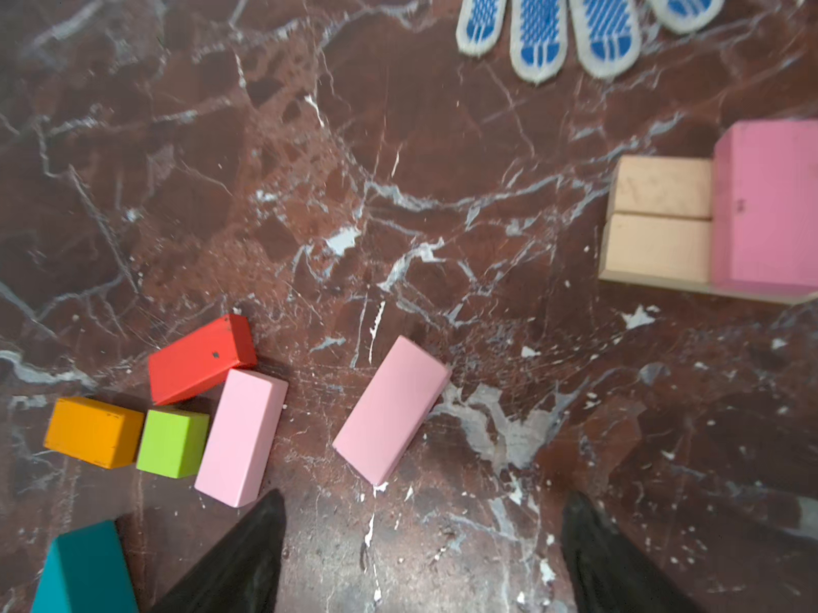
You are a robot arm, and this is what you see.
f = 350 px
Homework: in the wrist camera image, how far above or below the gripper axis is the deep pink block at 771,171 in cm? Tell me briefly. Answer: 7.2cm up relative to the gripper axis.
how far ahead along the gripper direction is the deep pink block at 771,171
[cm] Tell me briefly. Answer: 7.4cm ahead.
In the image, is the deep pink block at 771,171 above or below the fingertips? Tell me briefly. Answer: In the image, the deep pink block at 771,171 is above the fingertips.
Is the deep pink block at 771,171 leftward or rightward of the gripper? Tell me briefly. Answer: right
